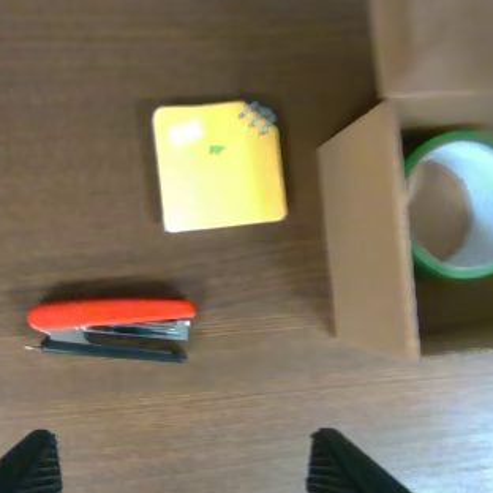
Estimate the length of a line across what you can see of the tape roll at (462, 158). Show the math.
Real size ≈ 8.8 cm
Edge pixels: (464, 132), (477, 277)
Apparent size = √((477 - 464)² + (277 - 132)²) = 146 px
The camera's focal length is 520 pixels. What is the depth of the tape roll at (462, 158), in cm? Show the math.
Distance from the camera = focal length × real size / apparent size = 520 × 8.8 / 146 = 31.3 cm
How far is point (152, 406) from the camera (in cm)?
34.4
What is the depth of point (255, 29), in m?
0.352
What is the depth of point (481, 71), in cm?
25.9
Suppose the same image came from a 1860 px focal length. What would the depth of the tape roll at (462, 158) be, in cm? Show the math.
Distance from the camera = focal length × real size / apparent size = 1860 × 8.8 / 146 = 112.1 cm
